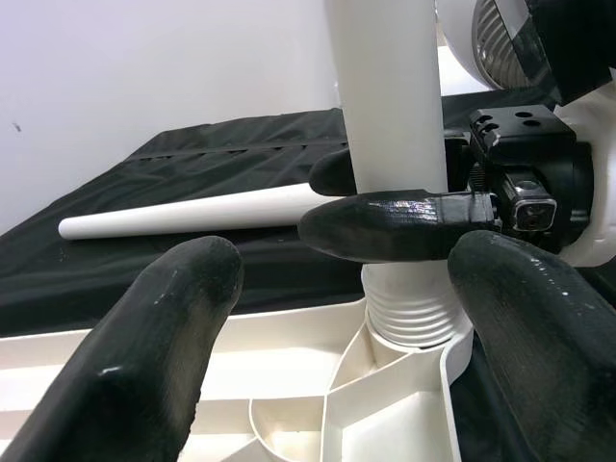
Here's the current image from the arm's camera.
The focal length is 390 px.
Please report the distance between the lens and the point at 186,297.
7.0 centimeters
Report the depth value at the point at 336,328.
23.2 centimeters
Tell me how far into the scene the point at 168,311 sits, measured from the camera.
6.5 centimeters
